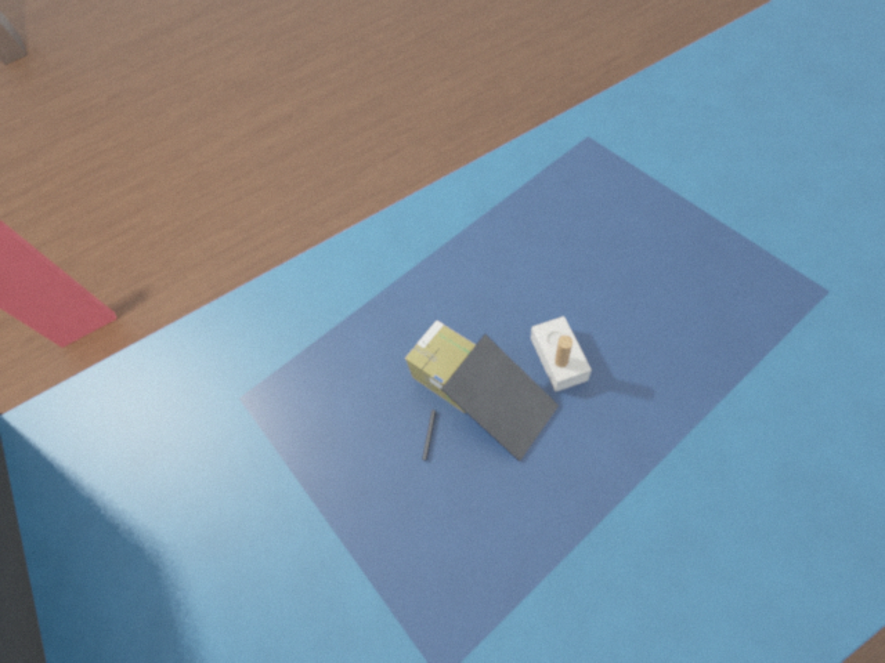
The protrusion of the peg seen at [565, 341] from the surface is 5.4cm.
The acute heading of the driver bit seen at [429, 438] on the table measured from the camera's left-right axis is 80 degrees.
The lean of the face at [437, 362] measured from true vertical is 90 degrees.
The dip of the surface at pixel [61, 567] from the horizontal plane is 0 degrees.
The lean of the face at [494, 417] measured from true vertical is 56 degrees.
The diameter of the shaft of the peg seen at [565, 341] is 1.7cm.
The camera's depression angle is 61 degrees.
